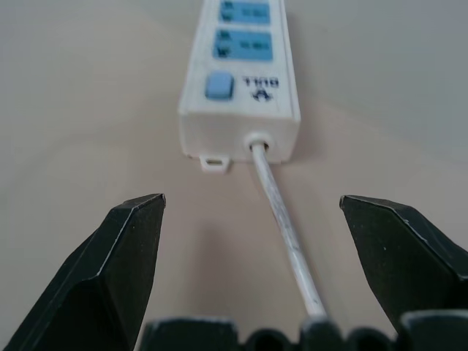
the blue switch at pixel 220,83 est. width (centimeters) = 1.4
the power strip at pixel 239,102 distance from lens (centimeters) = 14.5
